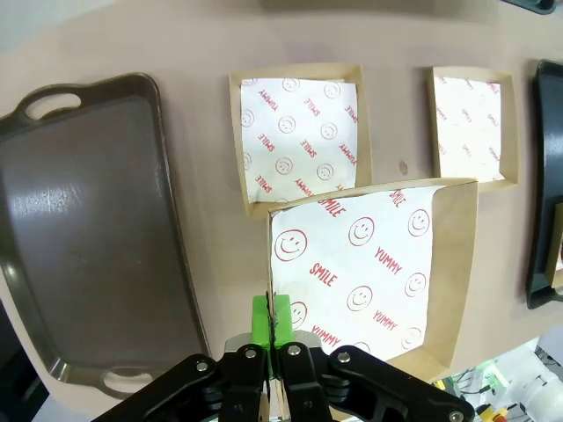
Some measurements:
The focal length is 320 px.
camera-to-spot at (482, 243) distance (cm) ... 37.8
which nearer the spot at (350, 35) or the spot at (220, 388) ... spot at (220, 388)
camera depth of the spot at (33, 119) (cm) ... 29.0
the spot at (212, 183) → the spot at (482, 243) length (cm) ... 36.1
